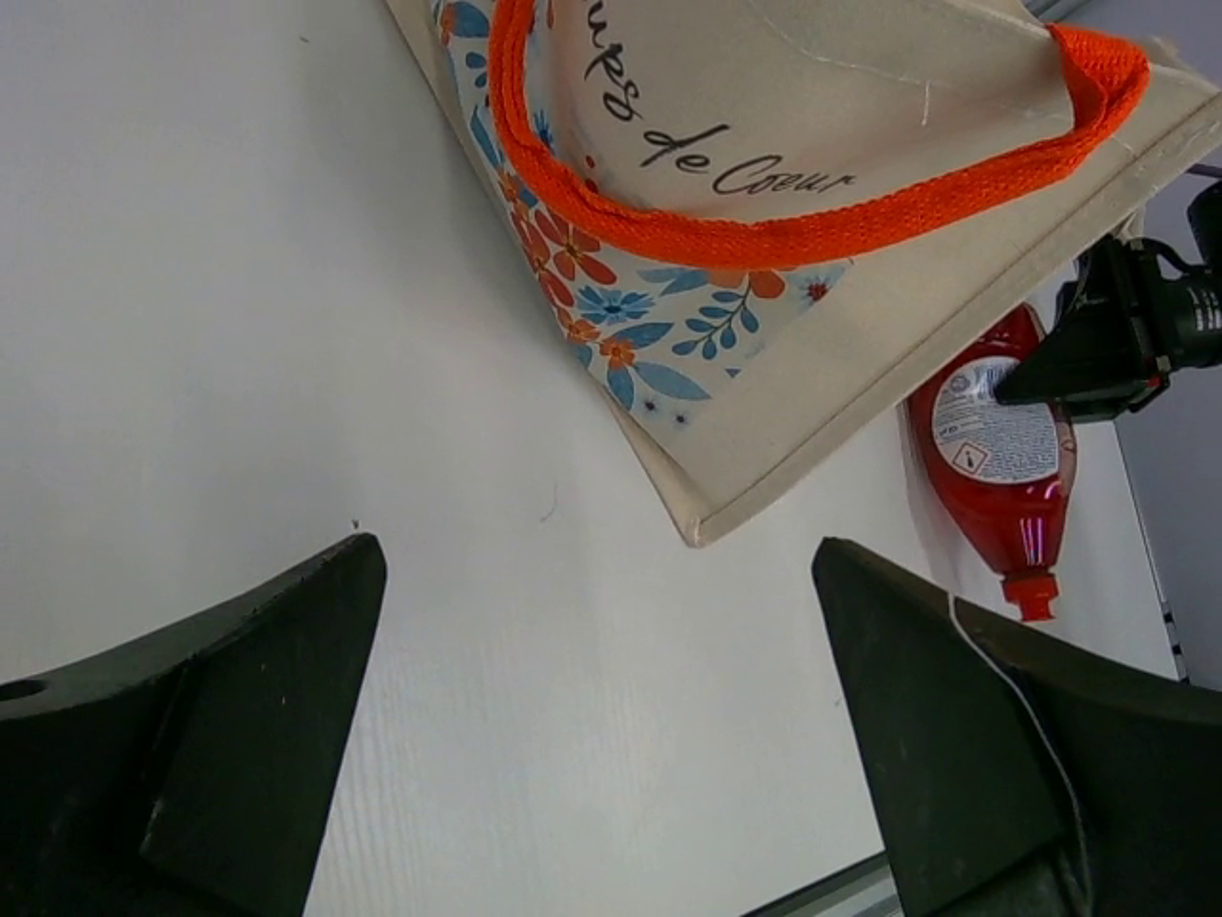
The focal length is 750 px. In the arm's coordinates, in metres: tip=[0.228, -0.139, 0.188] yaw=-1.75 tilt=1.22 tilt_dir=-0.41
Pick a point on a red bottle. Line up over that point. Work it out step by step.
Red bottle: at (1003, 449)
Where the gripper would land: (370, 619)
Error right in the picture ≈ 0.371 m
Error up in the picture ≈ 0.121 m
Picture right, in the arm's axes = (cos(yaw), sin(yaw)) = (cos(-1.75), sin(-1.75)) = (-0.178, -0.984)
Picture up, in the arm's axes = (-sin(yaw), cos(yaw)) = (0.984, -0.178)
Move = error right · picture right + error up · picture up = 0.371 · (-0.178, -0.984) + 0.121 · (0.984, -0.178) = (0.053, -0.387) m
Target = tip + move = (0.228, -0.139) + (0.053, -0.387) = (0.281, -0.526) m
Length of the move = √(0.053² + (-0.387)²) = 0.391 m
Lined up before the move (within 0.02 m)? 0.391 ≥ 0.02, so no
